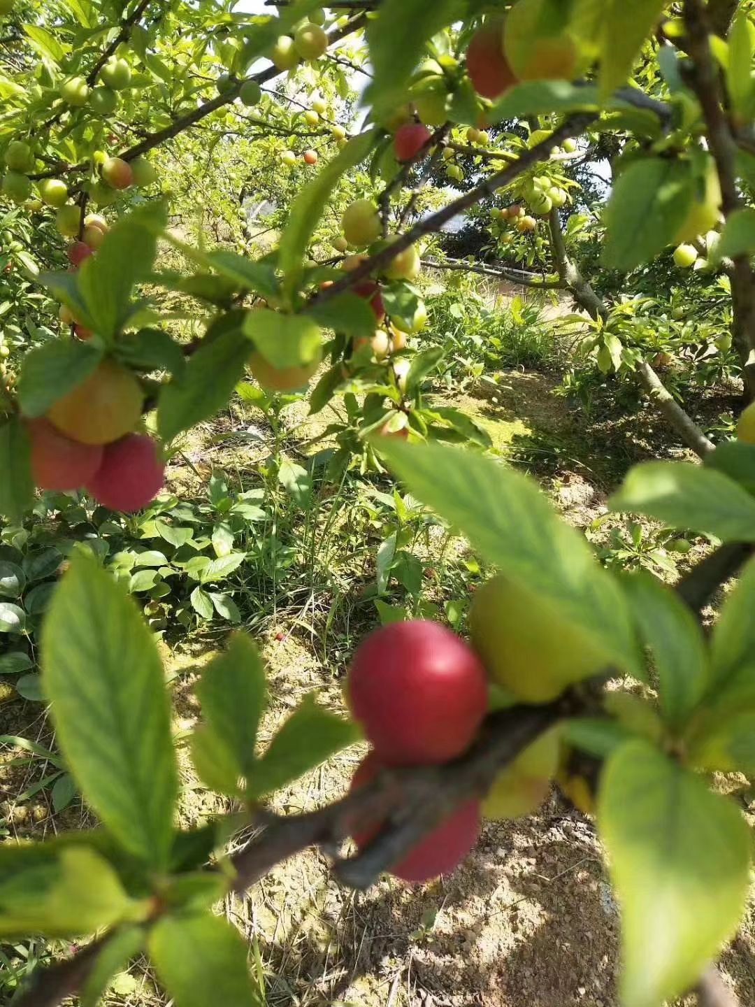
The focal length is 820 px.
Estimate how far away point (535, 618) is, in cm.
18.4
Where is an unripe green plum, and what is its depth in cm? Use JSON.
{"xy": [530, 643], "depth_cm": 18.2}
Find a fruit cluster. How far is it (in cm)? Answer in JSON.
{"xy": [452, 706], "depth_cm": 17.5}
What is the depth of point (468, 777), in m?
0.17
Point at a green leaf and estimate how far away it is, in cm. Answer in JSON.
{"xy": [112, 710], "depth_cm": 16.9}
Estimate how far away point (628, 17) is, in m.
0.21
